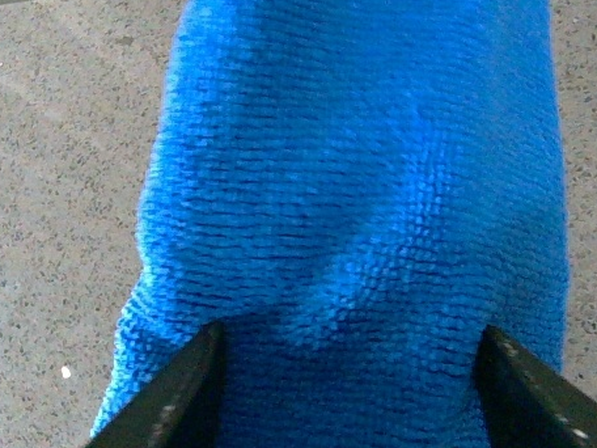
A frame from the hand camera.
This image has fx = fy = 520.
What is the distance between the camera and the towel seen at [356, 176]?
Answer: 101 mm
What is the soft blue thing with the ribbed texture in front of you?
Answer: A blue cloth, possibly a towel
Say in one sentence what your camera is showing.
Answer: A piece of blue knitted or towel-like fabric lies on a speckled grey surface, with dark, blurry shapes at the bottom of the view.
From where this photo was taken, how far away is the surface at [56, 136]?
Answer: 330 mm
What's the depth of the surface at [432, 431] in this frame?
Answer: 91 mm
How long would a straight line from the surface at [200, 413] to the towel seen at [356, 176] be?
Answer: 51 mm
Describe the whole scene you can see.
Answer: A bright blue, ribbed cloth fills most of the view, running from top to bottom with soft folds and shadows. It rests on a grey, speckled surface that looks like stone or concrete. Two dark, out-of-focus shapes, probably your gripper's fingers, reach in from the bottom edge.
